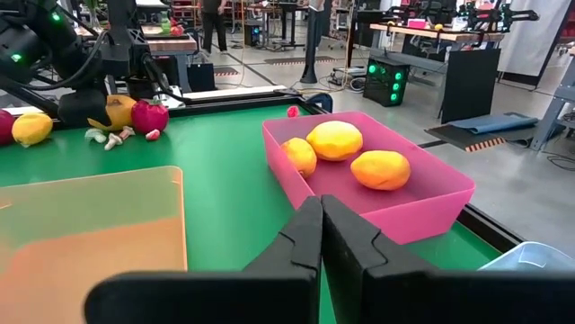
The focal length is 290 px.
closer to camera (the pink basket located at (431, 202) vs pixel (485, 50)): The pink basket located at (431, 202)
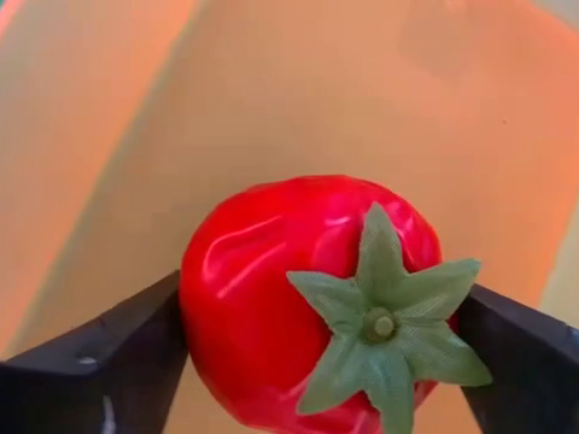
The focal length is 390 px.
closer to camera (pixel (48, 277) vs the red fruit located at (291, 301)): The red fruit located at (291, 301)
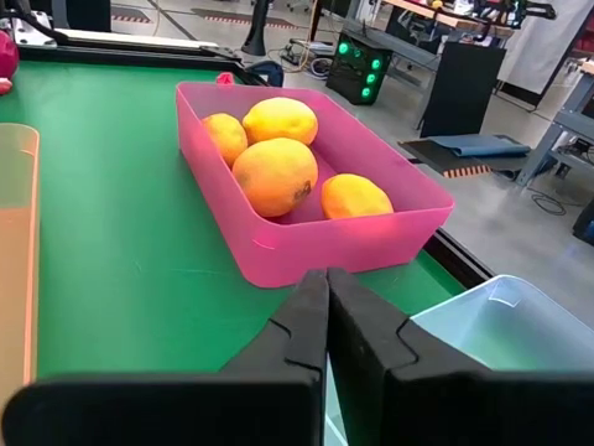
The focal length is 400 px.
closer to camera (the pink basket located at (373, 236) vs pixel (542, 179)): The pink basket located at (373, 236)
